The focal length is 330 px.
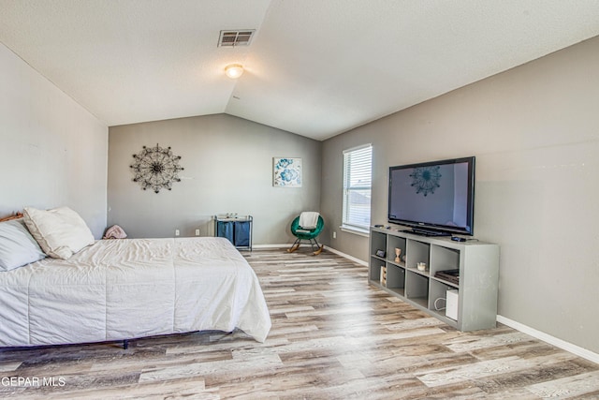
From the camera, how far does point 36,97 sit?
3.28m

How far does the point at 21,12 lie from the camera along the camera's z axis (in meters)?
2.31

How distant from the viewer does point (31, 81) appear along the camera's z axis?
3162mm

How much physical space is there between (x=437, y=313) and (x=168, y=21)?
138 inches

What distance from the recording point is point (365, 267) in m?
5.19

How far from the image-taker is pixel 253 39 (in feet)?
10.8

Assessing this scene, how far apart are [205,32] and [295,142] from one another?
4.02m

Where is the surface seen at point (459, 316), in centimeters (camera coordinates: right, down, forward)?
(138, 100, 285)

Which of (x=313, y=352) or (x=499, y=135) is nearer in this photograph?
(x=313, y=352)

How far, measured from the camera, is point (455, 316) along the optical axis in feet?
9.57

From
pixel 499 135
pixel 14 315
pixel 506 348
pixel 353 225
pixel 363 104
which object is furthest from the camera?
pixel 353 225

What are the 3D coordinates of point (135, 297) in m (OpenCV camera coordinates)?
(-1.13, 0.67, 2.27)

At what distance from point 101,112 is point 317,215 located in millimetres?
3993

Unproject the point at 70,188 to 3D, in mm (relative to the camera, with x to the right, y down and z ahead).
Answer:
(-2900, -142, 4188)

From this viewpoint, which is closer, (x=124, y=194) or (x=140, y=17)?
(x=140, y=17)

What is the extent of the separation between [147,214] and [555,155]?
6.06 meters

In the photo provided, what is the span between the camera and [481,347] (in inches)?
100.0

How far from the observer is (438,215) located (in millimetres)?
3379

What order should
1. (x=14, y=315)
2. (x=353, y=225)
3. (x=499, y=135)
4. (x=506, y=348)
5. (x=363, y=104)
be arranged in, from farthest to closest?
(x=353, y=225) → (x=363, y=104) → (x=499, y=135) → (x=506, y=348) → (x=14, y=315)

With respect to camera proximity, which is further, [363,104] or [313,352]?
[363,104]

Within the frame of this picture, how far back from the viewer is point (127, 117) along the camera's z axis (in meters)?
5.55

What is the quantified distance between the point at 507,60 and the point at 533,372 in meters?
2.39

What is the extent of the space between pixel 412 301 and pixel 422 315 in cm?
29
